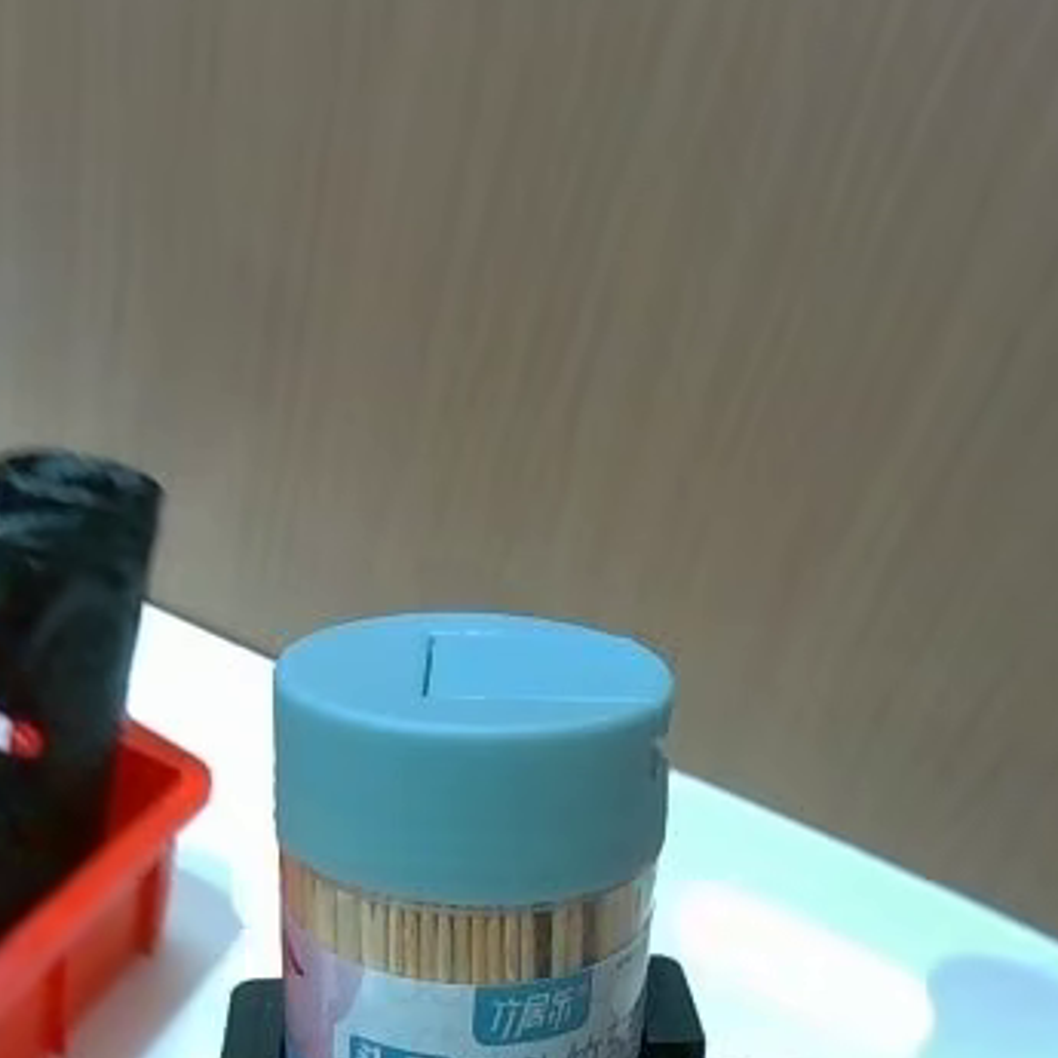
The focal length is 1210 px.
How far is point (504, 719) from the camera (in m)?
0.118
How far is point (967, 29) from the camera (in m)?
0.350
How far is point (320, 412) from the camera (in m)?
0.501
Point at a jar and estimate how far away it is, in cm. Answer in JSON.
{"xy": [473, 759], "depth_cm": 11.6}
